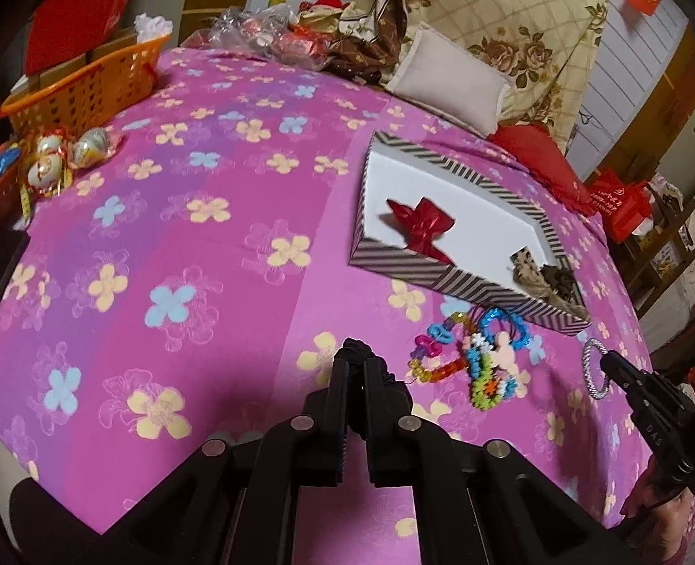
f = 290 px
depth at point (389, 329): 22 cm
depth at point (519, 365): 24 cm
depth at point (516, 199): 39 cm
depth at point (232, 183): 26 cm
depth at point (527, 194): 53 cm
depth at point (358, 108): 49 cm
